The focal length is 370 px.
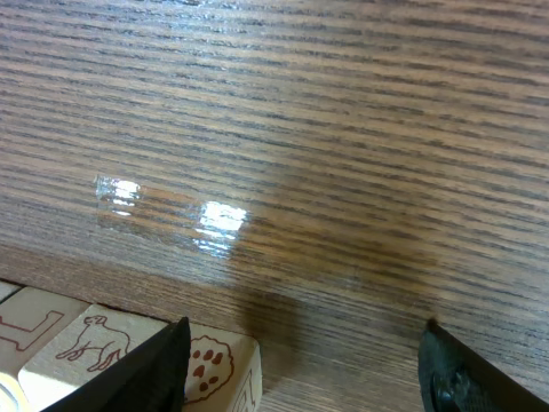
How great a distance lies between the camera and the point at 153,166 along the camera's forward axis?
0.315 ft

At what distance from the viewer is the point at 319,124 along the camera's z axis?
0.252 ft

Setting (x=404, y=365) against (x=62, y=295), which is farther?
(x=62, y=295)

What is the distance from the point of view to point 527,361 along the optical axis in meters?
0.086

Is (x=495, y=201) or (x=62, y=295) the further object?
(x=62, y=295)

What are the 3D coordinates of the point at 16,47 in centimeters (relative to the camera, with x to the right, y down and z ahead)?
(-6.1, -3.8, 9.3)

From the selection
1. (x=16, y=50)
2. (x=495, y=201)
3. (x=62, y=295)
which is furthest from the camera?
(x=62, y=295)

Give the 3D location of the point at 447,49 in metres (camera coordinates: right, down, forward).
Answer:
(0.031, -0.028, 0.063)

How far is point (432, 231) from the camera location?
0.260 feet

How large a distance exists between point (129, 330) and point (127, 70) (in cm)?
7.8

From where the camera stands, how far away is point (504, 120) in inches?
2.55

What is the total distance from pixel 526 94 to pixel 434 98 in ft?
0.051

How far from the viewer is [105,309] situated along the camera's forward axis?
12.8cm

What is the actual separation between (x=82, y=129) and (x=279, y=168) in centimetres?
5.3

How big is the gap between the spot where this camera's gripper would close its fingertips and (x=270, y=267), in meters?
0.021

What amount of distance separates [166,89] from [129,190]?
0.103 ft

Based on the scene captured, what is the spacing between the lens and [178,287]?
11.4 centimetres

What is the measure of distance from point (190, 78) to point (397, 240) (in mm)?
58

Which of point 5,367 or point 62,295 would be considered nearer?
point 5,367

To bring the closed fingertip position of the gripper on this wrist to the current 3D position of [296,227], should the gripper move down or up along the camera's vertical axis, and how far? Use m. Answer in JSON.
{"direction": "up", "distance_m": 0.029}

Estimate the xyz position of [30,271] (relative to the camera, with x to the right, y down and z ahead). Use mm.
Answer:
(-84, 23, 135)

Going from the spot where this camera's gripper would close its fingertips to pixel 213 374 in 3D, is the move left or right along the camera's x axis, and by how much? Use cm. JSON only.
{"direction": "left", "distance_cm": 2.5}

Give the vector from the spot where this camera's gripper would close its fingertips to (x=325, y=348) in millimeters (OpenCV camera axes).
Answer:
(7, 7, 12)

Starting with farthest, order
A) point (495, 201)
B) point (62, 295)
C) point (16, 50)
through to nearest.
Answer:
point (62, 295) > point (16, 50) > point (495, 201)

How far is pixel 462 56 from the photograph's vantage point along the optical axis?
6.2 centimetres

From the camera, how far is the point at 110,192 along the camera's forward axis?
4.13 inches

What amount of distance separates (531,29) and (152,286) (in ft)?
0.373
